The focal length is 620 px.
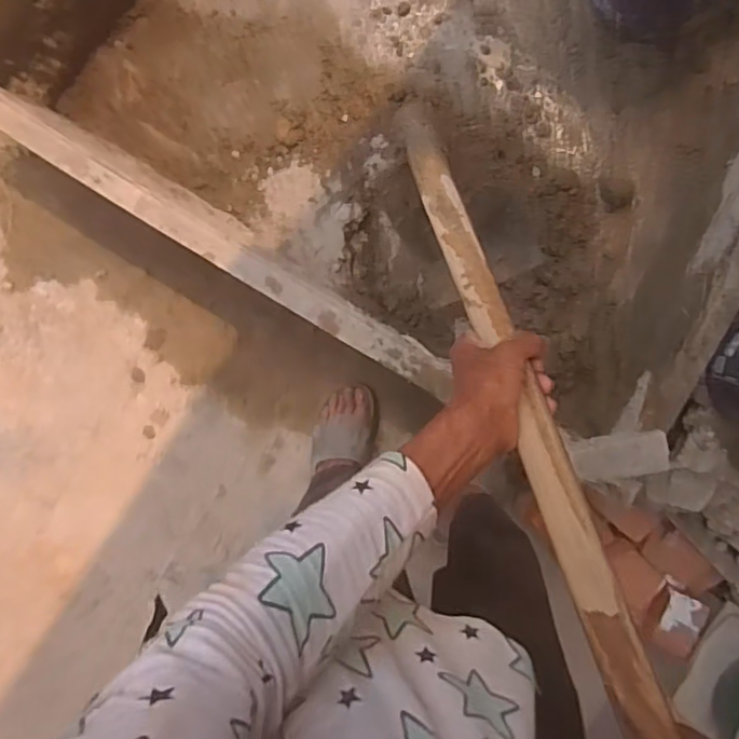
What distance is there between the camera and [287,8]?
1.120 meters

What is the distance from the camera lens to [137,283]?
1196 millimetres

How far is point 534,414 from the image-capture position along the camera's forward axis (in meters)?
0.493

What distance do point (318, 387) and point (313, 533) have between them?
82.2cm

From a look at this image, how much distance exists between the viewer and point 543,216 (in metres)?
1.088

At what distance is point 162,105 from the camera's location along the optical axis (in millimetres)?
1136

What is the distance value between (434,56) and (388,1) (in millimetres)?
134

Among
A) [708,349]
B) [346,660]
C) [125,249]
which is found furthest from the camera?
[125,249]

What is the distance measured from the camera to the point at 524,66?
1113 mm

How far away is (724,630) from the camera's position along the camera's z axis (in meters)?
1.080

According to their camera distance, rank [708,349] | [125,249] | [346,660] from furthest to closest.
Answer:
[125,249] → [708,349] → [346,660]

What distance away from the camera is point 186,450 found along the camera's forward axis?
48.45 inches

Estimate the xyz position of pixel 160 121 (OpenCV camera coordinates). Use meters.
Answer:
(-0.387, -0.467, 1.137)

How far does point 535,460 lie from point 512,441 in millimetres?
21

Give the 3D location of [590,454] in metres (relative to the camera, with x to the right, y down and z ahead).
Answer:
(0.311, 0.114, 0.866)

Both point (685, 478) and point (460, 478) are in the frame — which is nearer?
point (460, 478)

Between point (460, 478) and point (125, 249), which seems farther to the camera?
point (125, 249)

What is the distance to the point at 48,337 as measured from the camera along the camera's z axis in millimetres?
1209

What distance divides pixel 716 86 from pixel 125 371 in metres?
1.259

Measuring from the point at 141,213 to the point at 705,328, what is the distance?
821 mm

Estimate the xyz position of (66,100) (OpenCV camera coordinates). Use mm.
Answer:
(-536, -483, 1093)

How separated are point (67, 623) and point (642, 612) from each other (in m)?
1.048

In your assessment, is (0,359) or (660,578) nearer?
(660,578)
